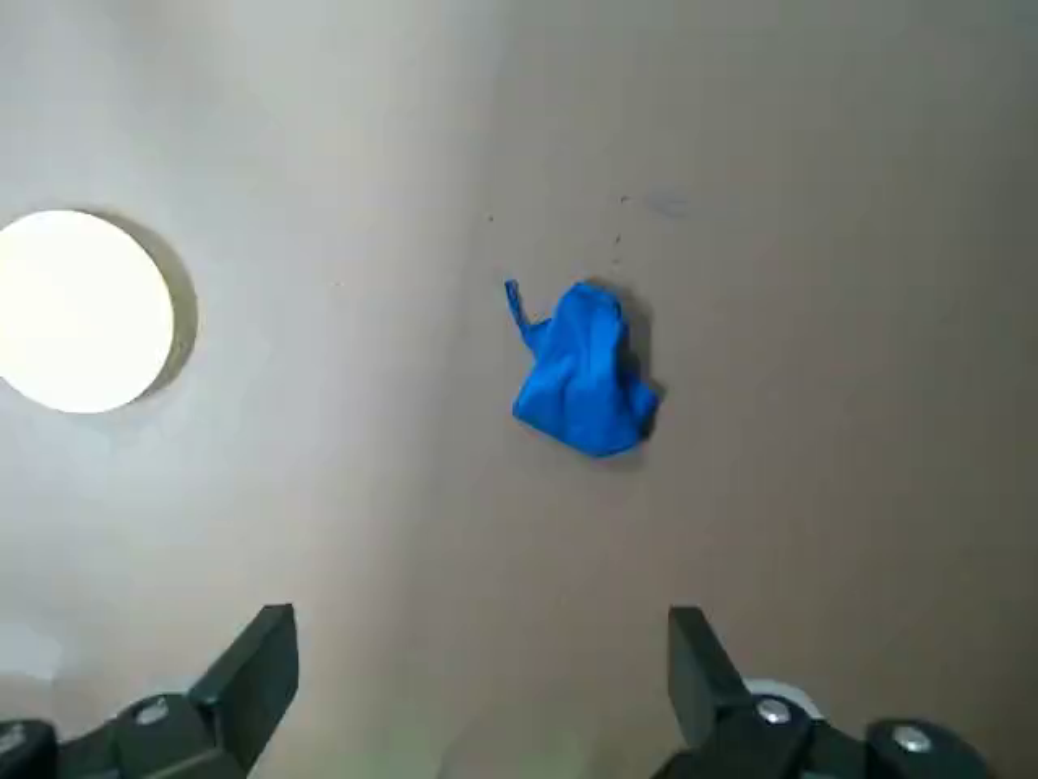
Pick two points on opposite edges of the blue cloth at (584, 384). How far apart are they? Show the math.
True span ≈ 15.4 cm
Edges: (578, 282), (588, 452)
Span in pixels = √((588 - 578)² + (452 - 282)²) = 170 px
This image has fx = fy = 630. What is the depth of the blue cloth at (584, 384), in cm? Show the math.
Distance = focal length · true span / span in pixels = 630 · 15.4 / 170 = 57.1 cm
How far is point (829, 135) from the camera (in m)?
0.558
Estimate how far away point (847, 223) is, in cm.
57.2
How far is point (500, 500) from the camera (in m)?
0.621
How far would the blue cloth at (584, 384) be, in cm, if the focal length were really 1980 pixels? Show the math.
Distance = focal length · true span / span in pixels = 1980 · 15.4 / 170 = 179.4 cm
